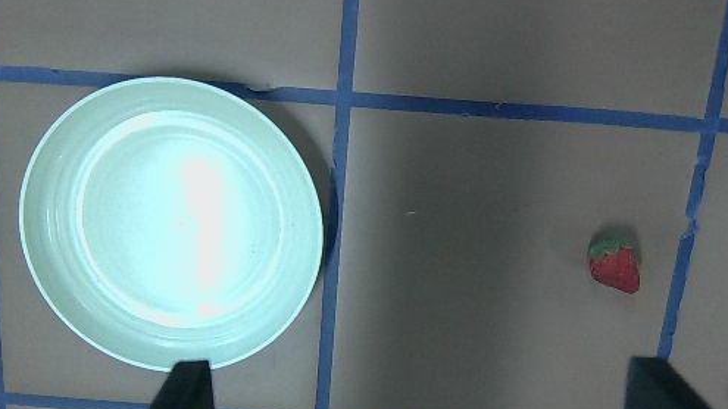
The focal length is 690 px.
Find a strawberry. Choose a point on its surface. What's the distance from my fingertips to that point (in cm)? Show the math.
Where the fingertips would meet: at (417, 380), depth: about 15.9 cm
Strawberry: at (612, 256), depth: about 43.9 cm
Ahead = object depth - fingertip depth = 43.9 - 15.9 = 28.0 cm
Right of the fingertips: about 14.5 cm
Down from the fingertips: about -1.1 cm
Distance = sqrt(ahead^2 + right^2 + down^2) = sqrt(28.0^2 + 14.5^2 + (-1.1)^2) = 31.6 cm
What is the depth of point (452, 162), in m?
0.45
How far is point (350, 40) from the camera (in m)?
0.44
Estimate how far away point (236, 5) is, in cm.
43.2
